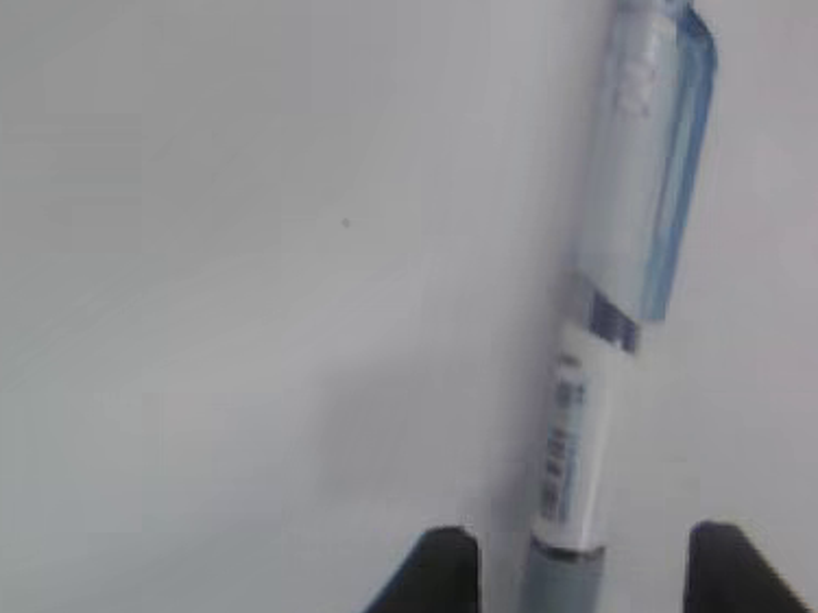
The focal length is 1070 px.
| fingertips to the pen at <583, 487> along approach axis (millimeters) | 36 |
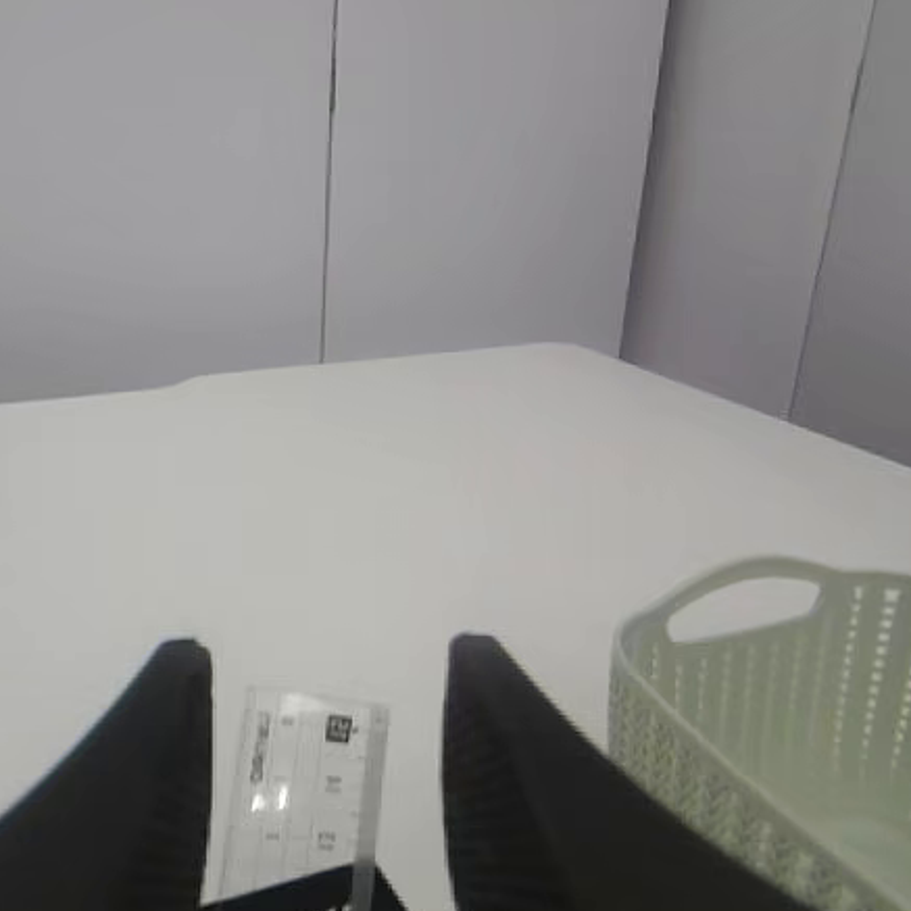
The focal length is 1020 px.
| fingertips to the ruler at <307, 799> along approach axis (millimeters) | 54 |
